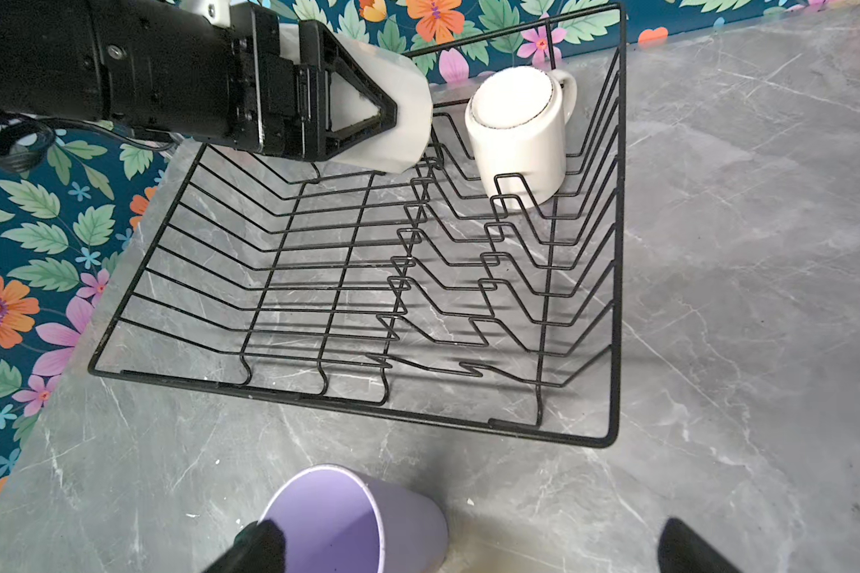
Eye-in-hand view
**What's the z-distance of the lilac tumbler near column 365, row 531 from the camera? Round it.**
The camera is 30 cm from the lilac tumbler near column 365, row 531.

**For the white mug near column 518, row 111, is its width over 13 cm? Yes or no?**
No.

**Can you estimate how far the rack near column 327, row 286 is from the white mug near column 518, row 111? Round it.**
That's roughly 28 cm.

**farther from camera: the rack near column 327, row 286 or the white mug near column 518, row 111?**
The rack is the farther one.

